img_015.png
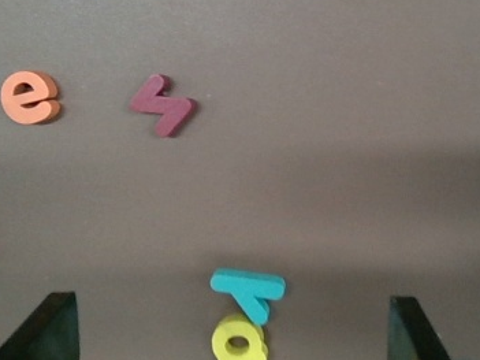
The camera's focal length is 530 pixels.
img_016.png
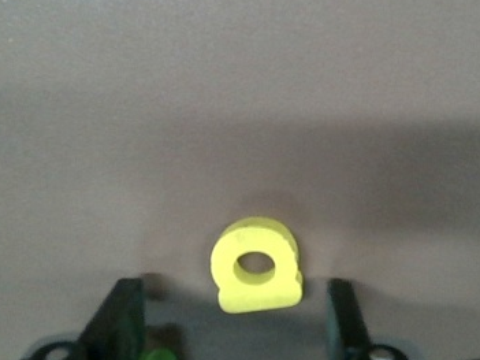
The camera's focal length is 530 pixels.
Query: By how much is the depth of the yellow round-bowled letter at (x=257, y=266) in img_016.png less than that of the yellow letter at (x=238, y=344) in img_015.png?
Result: 10.5 cm.
